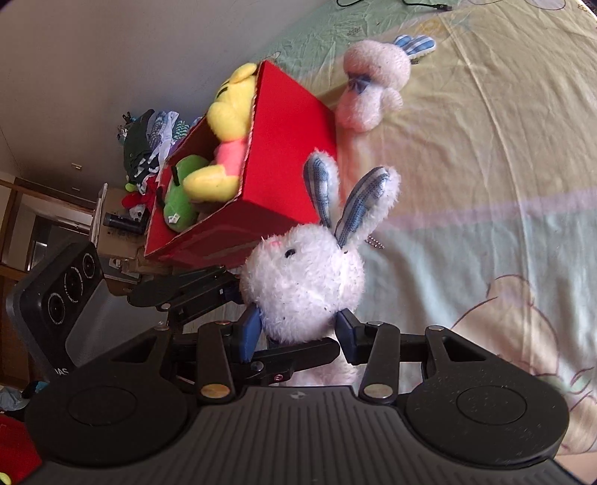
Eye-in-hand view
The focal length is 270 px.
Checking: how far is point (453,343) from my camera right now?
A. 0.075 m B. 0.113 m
A
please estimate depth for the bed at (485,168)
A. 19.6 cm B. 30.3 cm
A
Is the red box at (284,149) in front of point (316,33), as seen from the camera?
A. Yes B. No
A
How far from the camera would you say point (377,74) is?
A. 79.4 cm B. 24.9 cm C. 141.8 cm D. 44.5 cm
B
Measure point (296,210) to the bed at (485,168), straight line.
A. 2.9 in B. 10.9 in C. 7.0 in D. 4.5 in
C
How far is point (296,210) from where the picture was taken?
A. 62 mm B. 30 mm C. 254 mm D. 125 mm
C
